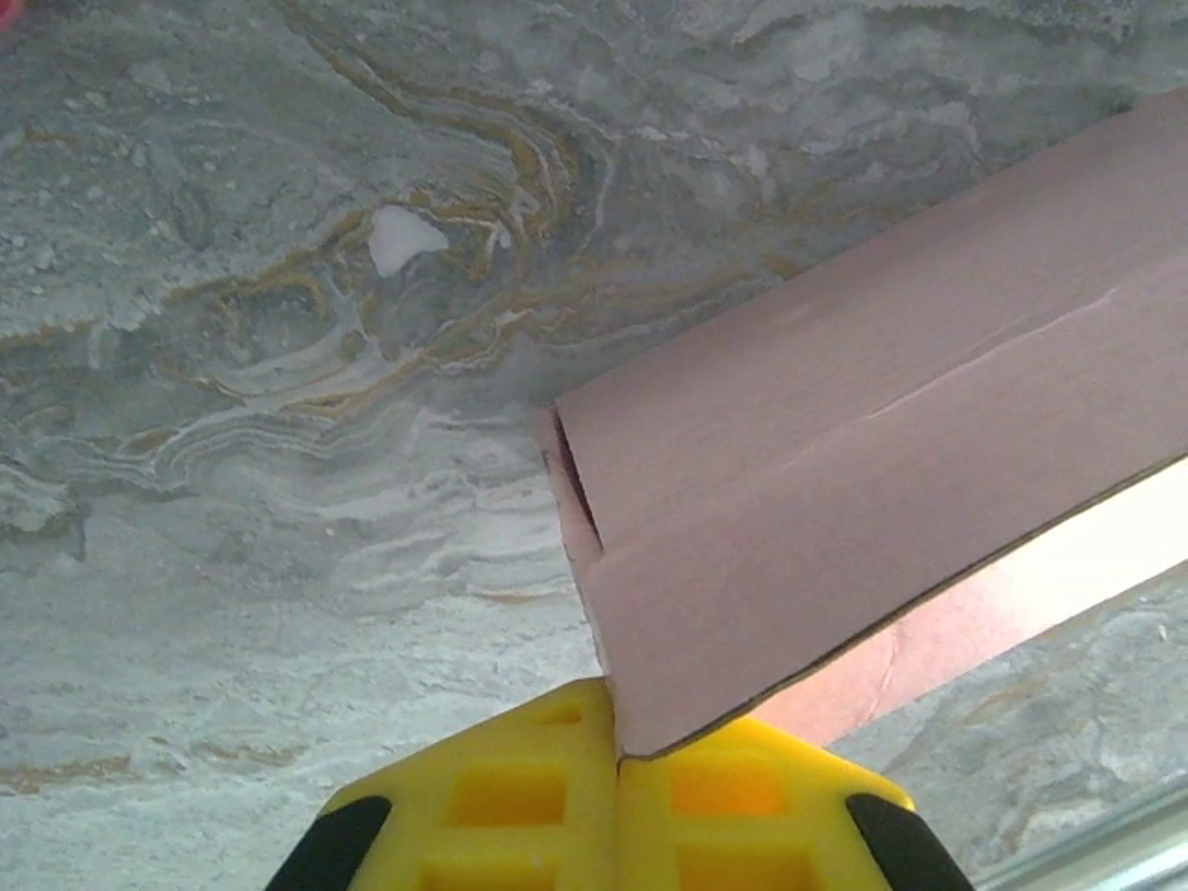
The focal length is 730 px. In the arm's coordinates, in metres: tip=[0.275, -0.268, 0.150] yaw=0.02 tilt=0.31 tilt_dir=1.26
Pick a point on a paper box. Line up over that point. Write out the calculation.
Paper box: pixel (843, 576)
Going straight down, the gripper lands at: (567, 495)
Offset right in the picture ≈ 0.022 m
Offset up in the picture ≈ 0.025 m, after correcting for the viewing angle (in raw pixels, the point is below the landing spot)
Picture right, in the arm's axes = (cos(yaw), sin(yaw)) = (cos(0.02), sin(0.02)) = (1.000, 0.020)
Picture up, in the arm's axes = (-sin(yaw), cos(yaw)) = (-0.020, 1.000)
Move = offset right × picture right + offset up × picture up = 0.022 × (1.000, 0.020) + 0.025 × (-0.020, 1.000) = (0.021, 0.025) m
Target = tip + move = (0.275, -0.268) + (0.021, 0.025) = (0.296, -0.243) m
Length of the move = √(0.021² + 0.025²) = 0.033 m
Lined up before moving (within 0.02 m)? 0.033 ≥ 0.02, so no
